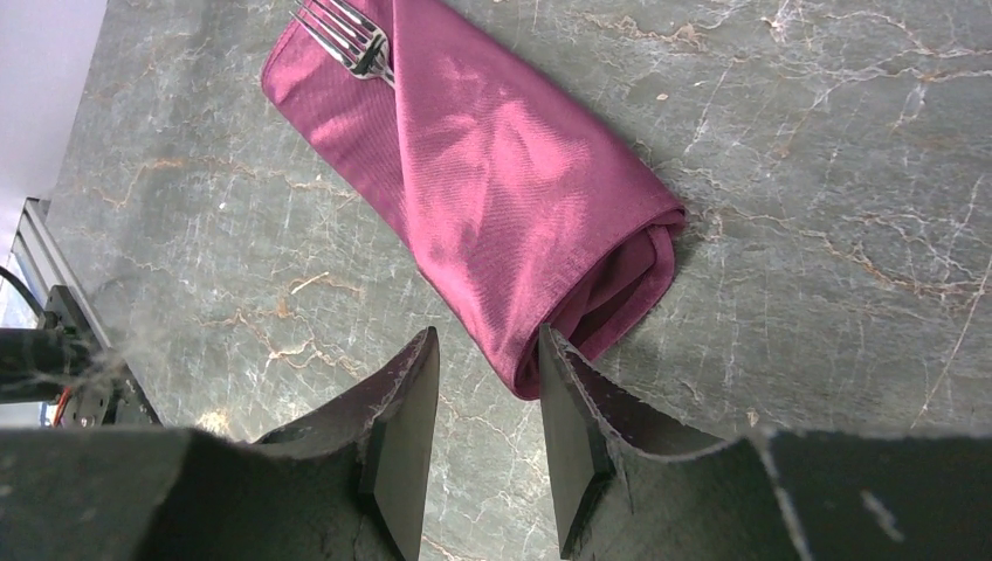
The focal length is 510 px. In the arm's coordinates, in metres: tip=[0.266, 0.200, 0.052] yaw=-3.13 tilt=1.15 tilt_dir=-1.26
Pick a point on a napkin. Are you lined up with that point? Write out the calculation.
Napkin: pixel (535, 219)
Where the gripper would land if lowered vertically: (522, 341)
Offset right in the image ≈ 0.004 m
Offset up in the image ≈ 0.042 m
Image right, in the arm's axes = (cos(yaw), sin(yaw)) = (cos(-3.13), sin(-3.13)) = (-1.000, -0.012)
Image up, in the arm's axes = (-sin(yaw), cos(yaw)) = (0.012, -1.000)
Move = offset right × image right + offset up × image up = 0.004 × (-1.000, -0.012) + 0.042 × (0.012, -1.000) = (-0.003, -0.042) m
Goal = tip + move = (0.266, 0.200) + (-0.003, -0.042) = (0.263, 0.158) m
Distance to move = √((-0.003)² + (-0.042)²) = 0.042 m
Lined up (within 0.02 m)? 0.042 ≥ 0.02, so no
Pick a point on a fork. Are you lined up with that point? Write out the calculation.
Fork: pixel (352, 40)
Where the gripper would land if lowered vertically: (522, 341)
Offset right in the image ≈ -0.104 m
Offset up in the image ≈ 0.157 m
Image right, in the arm's axes = (cos(yaw), sin(yaw)) = (cos(-3.13), sin(-3.13)) = (-1.000, -0.012)
Image up, in the arm's axes = (-sin(yaw), cos(yaw)) = (0.012, -1.000)
Move = offset right × image right + offset up × image up = -0.104 × (-1.000, -0.012) + 0.157 × (0.012, -1.000) = (0.106, -0.156) m
Goal = tip + move = (0.266, 0.200) + (0.106, -0.156) = (0.372, 0.044) m
Distance to move = √(0.106² + (-0.156)²) = 0.189 m
Lined up (within 0.02 m)? 0.189 ≥ 0.02, so no
